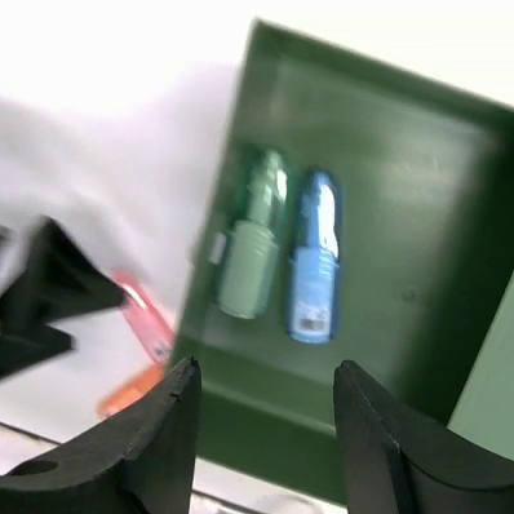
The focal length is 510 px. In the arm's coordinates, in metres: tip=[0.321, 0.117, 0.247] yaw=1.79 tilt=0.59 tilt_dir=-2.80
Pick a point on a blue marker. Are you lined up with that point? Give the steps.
Blue marker: at (314, 256)
Spot straight below the gripper: (287, 276)
Error right in the picture ≈ 0.014 m
Error up in the picture ≈ 0.011 m
Picture right, in the arm's axes = (cos(yaw), sin(yaw)) = (cos(1.79), sin(1.79)) = (-0.217, 0.976)
Picture up, in the arm's axes = (-sin(yaw), cos(yaw)) = (-0.976, -0.217)
Move = error right × picture right + error up × picture up = 0.014 × (-0.217, 0.976) + 0.011 × (-0.976, -0.217) = (-0.014, 0.011) m
New position = tip + move = (0.321, 0.117) + (-0.014, 0.011) = (0.307, 0.128) m
Length of the move = √((-0.014)² + 0.011²) = 0.018 m
Lined up (within 0.02 m)? 0.018 < 0.02, so yes
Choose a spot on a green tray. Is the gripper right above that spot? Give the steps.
Green tray: at (443, 171)
Spot straight below the gripper: (287, 276)
Error right in the picture ≈ 0.074 m
Error up in the picture ≈ 0.052 m
Picture right, in the arm's axes = (cos(yaw), sin(yaw)) = (cos(1.79), sin(1.79)) = (-0.217, 0.976)
Picture up, in the arm's axes = (-sin(yaw), cos(yaw)) = (-0.976, -0.217)
Move = error right × picture right + error up × picture up = 0.074 × (-0.217, 0.976) + 0.052 × (-0.976, -0.217) = (-0.067, 0.061) m
New position = tip + move = (0.321, 0.117) + (-0.067, 0.061) = (0.254, 0.178) m
Length of the move = √((-0.067)² + 0.061²) = 0.091 m
Lined up (within 0.02 m)? 0.091 ≥ 0.02, so no
